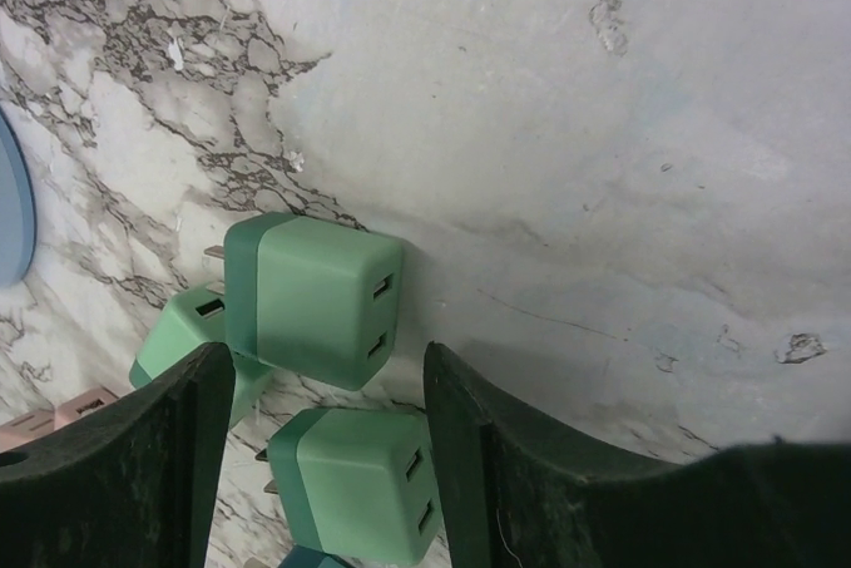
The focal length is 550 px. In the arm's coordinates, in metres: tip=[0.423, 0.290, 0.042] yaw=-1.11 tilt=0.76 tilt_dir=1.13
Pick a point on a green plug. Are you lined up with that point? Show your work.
Green plug: pixel (310, 270)
Spot straight below the gripper: (326, 354)
Offset right in the image ~ -0.002 m
Offset up in the image ~ 0.025 m
Image right, in the arm's axes = (cos(yaw), sin(yaw)) = (cos(-1.11), sin(-1.11)) = (0.445, -0.896)
Image up, in the arm's axes = (-sin(yaw), cos(yaw)) = (0.896, 0.445)
Move = offset right * image right + offset up * image up = -0.002 * (0.445, -0.896) + 0.025 * (0.896, 0.445) = (0.022, 0.013) m
Target = tip + move = (0.423, 0.290) + (0.022, 0.013) = (0.445, 0.303) m
Length of the move = sqrt(0.022**2 + 0.013**2) = 0.026 m
Lined up (within 0.02 m)? 0.026 >= 0.02, so no
